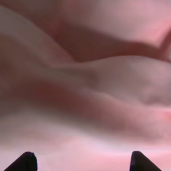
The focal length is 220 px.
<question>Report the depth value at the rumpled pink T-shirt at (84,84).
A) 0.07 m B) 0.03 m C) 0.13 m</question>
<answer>C)</answer>
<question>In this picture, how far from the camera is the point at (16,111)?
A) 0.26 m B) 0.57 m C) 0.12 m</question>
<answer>C)</answer>
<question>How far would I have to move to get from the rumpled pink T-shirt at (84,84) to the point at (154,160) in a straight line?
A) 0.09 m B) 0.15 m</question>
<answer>A)</answer>
